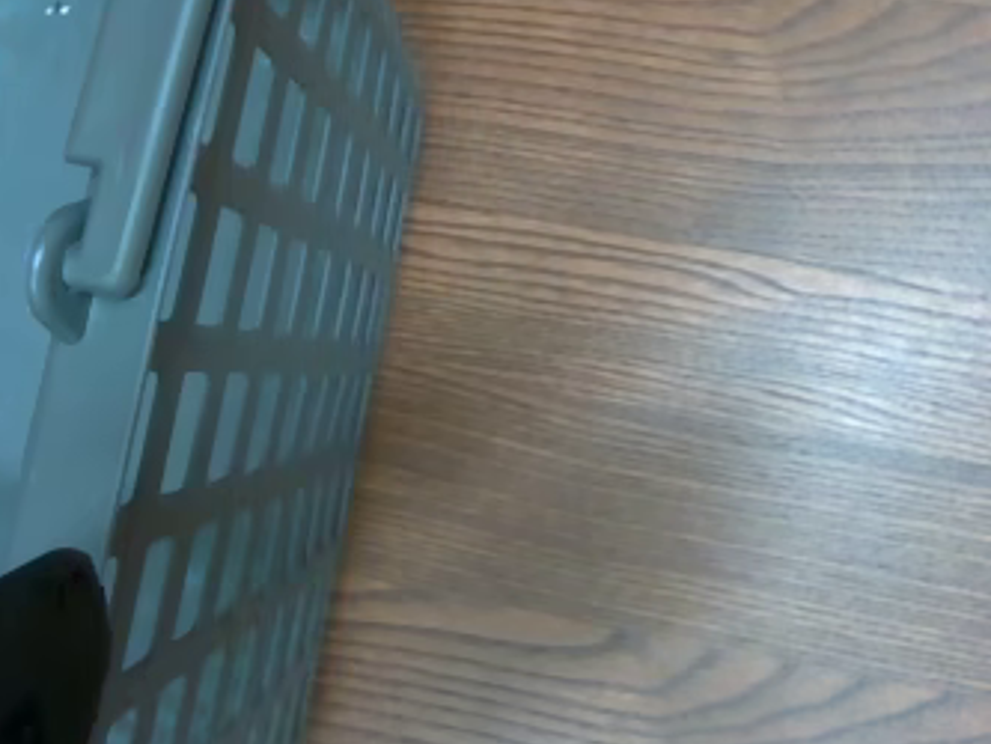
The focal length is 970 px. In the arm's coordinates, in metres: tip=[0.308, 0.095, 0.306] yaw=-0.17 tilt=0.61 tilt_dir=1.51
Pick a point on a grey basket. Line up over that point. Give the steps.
Grey basket: at (34, 108)
Where the gripper would land: (649, 459)
Gap right in the image ≈ -0.283 m
Gap up in the image ≈ 0.153 m
Image right, in the arm's axes = (cos(yaw), sin(yaw)) = (cos(-0.17), sin(-0.17)) = (0.986, -0.169)
Image up, in the arm's axes = (-sin(yaw), cos(yaw)) = (0.169, 0.986)
Move = gap right * image right + gap up * image up = -0.283 * (0.986, -0.169) + 0.153 * (0.169, 0.986) = (-0.253, 0.199) m
Goal = tip + move = (0.308, 0.095) + (-0.253, 0.199) = (0.055, 0.294) m
Distance to move = sqrt((-0.253)^2 + 0.199^2) = 0.322 m
Already lined up (within 0.02 m)? 0.322 >= 0.02, so no
